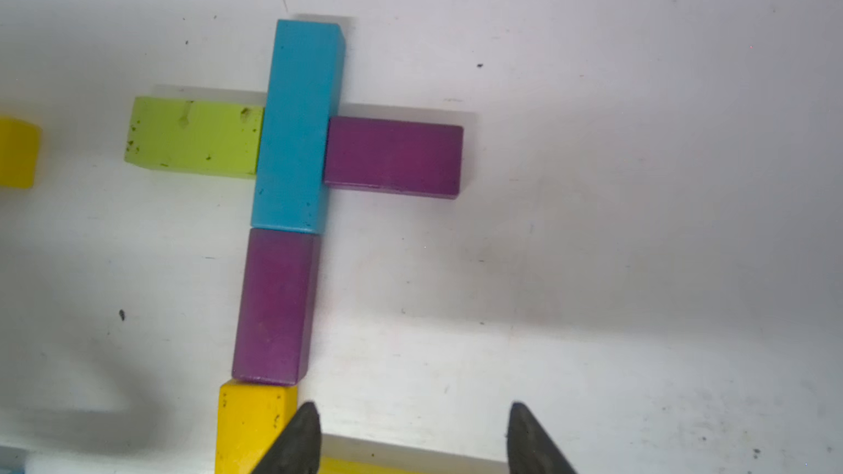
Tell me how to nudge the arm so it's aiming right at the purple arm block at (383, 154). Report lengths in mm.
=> 11 mm left / 37 mm up
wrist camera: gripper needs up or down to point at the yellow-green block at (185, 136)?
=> Up
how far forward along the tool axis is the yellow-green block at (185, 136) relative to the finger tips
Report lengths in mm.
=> ~97 mm
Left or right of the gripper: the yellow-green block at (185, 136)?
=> Left
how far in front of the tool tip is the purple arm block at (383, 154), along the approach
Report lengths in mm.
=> ~91 mm
